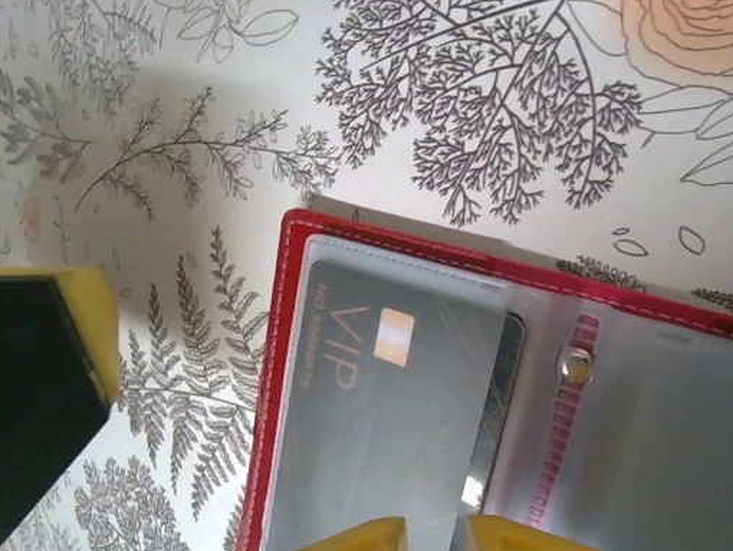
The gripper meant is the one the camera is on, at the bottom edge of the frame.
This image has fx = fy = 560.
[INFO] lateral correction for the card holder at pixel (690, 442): Right
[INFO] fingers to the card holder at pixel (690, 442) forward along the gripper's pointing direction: 0.007 meters
